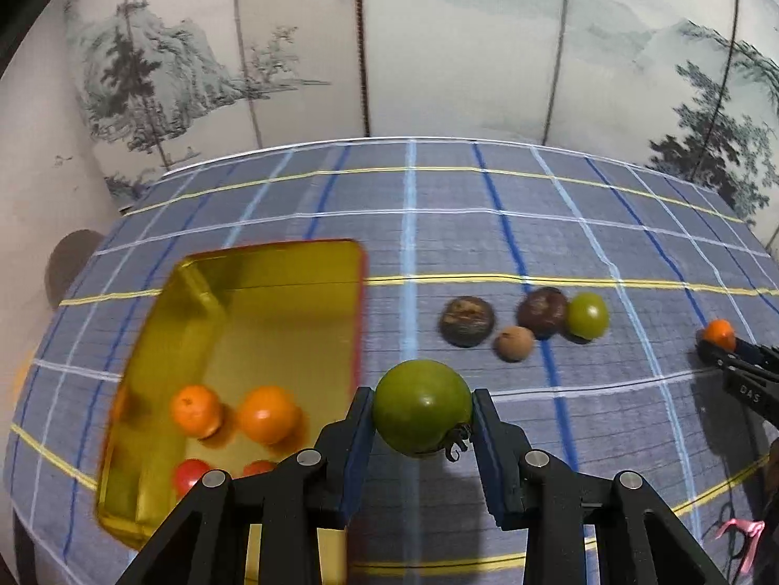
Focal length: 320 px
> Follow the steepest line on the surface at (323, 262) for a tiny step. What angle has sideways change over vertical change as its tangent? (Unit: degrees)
1°
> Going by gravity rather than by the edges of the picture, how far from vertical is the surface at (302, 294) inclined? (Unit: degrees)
86°
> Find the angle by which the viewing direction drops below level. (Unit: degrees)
47°
